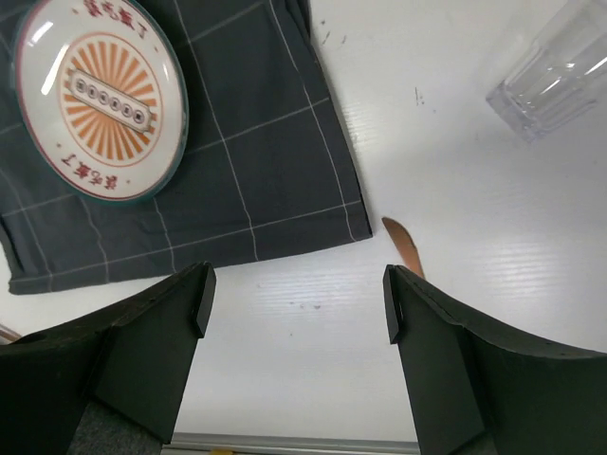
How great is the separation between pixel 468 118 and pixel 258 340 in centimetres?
29.9

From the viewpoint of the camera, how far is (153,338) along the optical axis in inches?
3.99

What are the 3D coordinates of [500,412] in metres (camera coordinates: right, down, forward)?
(0.031, 0.031, 0.061)

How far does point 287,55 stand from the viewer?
0.954 ft

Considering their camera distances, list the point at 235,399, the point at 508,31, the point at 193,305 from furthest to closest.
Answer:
the point at 235,399, the point at 508,31, the point at 193,305

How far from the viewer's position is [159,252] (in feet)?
1.30

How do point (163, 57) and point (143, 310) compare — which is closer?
point (143, 310)

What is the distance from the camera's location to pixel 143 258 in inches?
15.90

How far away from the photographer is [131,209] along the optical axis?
15.51 inches

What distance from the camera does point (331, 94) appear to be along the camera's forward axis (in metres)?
0.30

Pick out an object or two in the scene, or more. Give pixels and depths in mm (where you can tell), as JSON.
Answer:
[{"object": "mat", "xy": [247, 171], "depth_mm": 344}, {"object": "plate", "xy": [102, 96], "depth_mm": 361}, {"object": "clear glass", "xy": [560, 76]}]

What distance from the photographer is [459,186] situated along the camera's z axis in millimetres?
298

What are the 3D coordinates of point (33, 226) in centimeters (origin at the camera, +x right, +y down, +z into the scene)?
(-33.6, 0.2, 44.4)

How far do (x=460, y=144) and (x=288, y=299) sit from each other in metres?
0.21

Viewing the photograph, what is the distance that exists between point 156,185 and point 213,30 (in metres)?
0.15

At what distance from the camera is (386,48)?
0.929 feet

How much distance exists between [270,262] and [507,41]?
0.879 ft

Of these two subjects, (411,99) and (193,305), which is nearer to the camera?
(193,305)
